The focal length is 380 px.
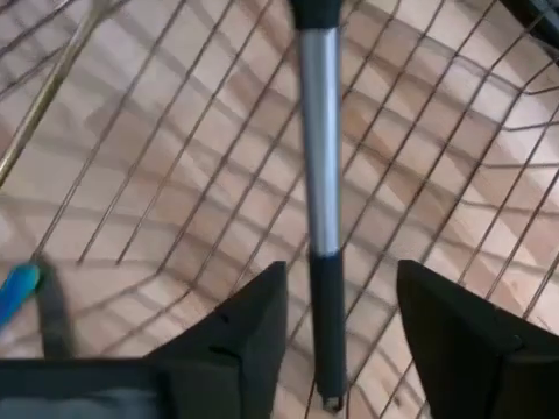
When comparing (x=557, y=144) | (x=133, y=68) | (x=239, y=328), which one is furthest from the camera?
(x=133, y=68)

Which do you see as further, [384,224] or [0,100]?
[0,100]

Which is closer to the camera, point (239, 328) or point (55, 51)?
point (239, 328)

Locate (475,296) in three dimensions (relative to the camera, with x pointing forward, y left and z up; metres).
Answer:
(0.077, -0.042, -0.018)

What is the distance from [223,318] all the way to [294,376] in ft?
0.69

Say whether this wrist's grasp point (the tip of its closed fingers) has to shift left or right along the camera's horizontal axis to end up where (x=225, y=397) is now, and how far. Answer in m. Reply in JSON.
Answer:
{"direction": "left", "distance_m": 0.027}

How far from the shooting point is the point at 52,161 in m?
0.28

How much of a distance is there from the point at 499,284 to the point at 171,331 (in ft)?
0.74

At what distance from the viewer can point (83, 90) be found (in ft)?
0.92

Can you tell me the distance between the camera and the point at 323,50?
0.13 metres

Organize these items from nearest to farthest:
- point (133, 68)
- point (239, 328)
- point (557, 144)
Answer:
1. point (239, 328)
2. point (557, 144)
3. point (133, 68)

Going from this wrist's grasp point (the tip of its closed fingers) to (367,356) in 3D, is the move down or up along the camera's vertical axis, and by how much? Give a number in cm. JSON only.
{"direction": "down", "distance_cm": 8.1}

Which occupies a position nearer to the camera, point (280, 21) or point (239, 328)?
point (239, 328)

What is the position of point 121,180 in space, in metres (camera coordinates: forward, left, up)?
(0.275, 0.110, 0.020)

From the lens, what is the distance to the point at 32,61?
0.29 meters

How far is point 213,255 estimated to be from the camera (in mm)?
266

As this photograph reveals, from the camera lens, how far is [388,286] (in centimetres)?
25.1

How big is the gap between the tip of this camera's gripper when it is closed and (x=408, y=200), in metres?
0.16

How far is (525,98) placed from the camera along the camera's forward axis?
0.25m

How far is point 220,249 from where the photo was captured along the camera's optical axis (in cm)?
26.6

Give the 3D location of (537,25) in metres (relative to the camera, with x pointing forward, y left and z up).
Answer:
(0.245, -0.179, 0.128)

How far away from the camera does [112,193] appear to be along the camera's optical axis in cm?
27.6

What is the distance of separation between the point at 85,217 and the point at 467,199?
0.27 meters

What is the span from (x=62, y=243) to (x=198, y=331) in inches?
9.93

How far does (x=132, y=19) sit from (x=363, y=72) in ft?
0.56

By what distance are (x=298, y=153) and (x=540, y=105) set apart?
17.0cm

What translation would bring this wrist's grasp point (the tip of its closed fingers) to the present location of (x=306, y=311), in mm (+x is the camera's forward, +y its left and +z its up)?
(150, 1, -51)
